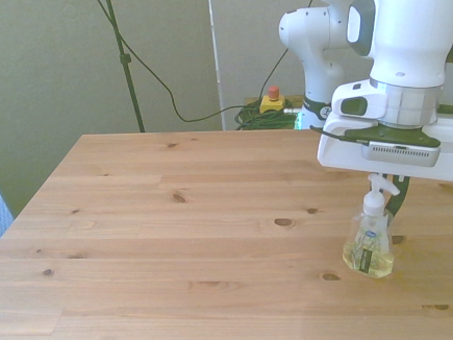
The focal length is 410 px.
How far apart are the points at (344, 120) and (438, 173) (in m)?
0.139
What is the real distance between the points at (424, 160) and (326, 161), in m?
0.123
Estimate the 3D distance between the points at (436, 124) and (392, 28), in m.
0.132
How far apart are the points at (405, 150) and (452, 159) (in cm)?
5.7
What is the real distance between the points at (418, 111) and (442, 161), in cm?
8.4
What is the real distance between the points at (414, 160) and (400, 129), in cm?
5.1
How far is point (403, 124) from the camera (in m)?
0.478
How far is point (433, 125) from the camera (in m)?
0.496
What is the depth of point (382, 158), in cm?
52.8
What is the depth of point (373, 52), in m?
0.494
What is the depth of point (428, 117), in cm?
47.9
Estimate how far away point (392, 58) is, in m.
0.458
